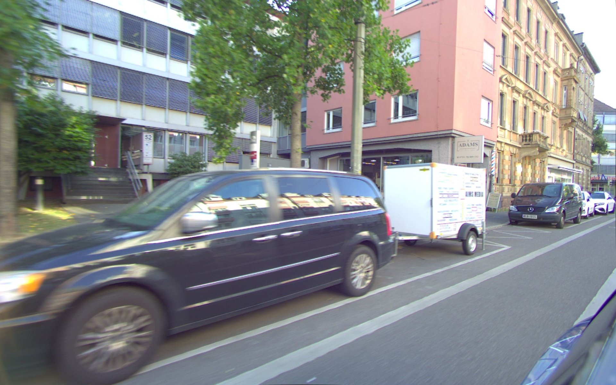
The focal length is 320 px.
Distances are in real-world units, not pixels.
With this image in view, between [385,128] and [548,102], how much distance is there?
17.6 m

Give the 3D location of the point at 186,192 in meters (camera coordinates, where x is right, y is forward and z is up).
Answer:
(-1.20, 3.26, -0.03)

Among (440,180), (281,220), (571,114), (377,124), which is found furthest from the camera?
(571,114)

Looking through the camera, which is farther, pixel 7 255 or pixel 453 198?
pixel 453 198

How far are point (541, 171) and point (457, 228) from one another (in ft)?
81.2

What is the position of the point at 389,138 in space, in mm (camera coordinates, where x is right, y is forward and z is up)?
(4914, 18395, 2777)

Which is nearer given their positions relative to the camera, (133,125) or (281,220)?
(281,220)

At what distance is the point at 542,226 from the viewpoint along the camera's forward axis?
503 inches

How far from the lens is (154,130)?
2229cm

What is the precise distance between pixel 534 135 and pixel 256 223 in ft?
83.2

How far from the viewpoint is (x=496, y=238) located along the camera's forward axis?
972 cm

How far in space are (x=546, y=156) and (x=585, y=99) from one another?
17.1m

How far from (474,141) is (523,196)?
316 centimetres

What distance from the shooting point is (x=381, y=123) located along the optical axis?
18681 mm

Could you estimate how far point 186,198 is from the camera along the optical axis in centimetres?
309

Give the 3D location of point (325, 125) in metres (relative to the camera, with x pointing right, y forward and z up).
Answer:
(1.49, 22.37, 4.26)

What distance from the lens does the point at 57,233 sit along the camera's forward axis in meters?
3.13

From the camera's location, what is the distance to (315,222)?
379 cm

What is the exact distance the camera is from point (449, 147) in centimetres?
1591

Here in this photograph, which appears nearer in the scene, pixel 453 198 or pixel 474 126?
pixel 453 198

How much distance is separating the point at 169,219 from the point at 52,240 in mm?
1017

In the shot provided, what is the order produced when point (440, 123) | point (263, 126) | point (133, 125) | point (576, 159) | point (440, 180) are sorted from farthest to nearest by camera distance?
point (576, 159), point (263, 126), point (133, 125), point (440, 123), point (440, 180)

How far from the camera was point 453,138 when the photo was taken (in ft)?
52.5
